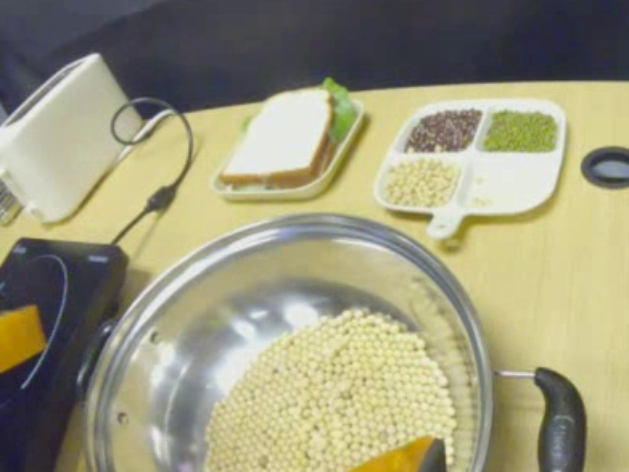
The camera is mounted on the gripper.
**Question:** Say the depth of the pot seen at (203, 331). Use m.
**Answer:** Roughly 0.376 m from the viewpoint.

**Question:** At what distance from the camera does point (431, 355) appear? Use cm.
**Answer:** The depth is 30.4 cm.

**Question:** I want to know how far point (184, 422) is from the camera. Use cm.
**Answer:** Estimated at 35.1 cm.

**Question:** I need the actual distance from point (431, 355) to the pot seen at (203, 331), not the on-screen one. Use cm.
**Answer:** 17.1 cm or so.

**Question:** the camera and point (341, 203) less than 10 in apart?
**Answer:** no

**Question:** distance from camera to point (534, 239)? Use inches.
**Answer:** 14.0 in from the camera.

